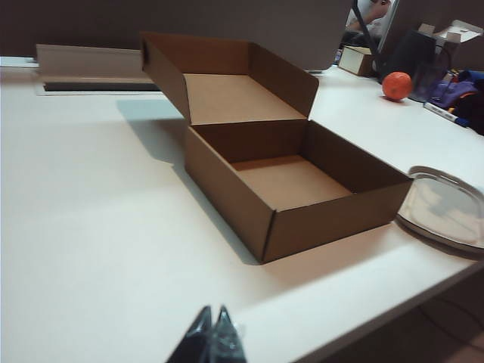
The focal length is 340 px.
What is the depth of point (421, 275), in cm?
35.7
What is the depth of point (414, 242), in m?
0.405
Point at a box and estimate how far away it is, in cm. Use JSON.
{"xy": [295, 182], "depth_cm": 46.9}
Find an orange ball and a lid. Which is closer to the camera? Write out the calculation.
Orange ball: at (397, 85), depth ≈ 94.2 cm
Lid: at (446, 208), depth ≈ 48.1 cm
Comparison: 48.1 < 94.2
Closer: lid
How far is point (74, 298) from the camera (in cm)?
26.3
